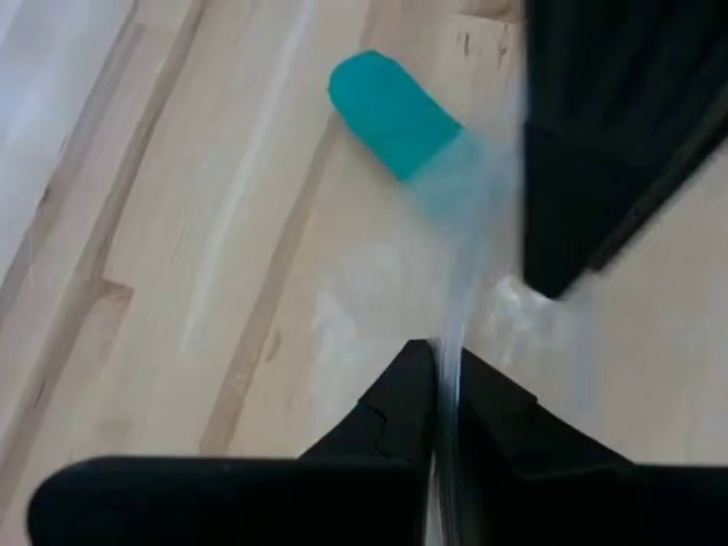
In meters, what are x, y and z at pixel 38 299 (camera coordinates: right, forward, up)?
(-0.199, 0.300, -0.016)

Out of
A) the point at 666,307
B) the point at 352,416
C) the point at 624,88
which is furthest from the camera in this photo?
the point at 666,307

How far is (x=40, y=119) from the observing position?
1.105ft

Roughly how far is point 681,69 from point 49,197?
1.147 feet

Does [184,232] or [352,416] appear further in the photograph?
[184,232]

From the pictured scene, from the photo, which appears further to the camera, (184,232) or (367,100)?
(184,232)

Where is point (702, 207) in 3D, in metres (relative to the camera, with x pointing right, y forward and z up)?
(0.183, 0.261, 0.036)

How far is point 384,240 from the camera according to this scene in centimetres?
28.1

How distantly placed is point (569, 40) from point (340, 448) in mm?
84

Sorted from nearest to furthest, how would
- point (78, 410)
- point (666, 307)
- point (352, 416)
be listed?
point (352, 416) → point (666, 307) → point (78, 410)

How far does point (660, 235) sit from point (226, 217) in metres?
0.246

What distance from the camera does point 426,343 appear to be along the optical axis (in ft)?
0.331

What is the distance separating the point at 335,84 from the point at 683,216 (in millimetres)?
204

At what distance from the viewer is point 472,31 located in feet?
1.013

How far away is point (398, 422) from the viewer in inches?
2.64

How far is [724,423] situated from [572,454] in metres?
0.238

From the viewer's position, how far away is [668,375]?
0.243 m

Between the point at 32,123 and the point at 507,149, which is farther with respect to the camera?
the point at 32,123

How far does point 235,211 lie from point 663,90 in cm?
24.9

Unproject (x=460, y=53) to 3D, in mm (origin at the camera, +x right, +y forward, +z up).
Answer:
(60, 305, 136)

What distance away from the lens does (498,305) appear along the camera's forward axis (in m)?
0.262

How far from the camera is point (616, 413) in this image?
24.2cm

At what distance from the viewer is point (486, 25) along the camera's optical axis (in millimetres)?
308
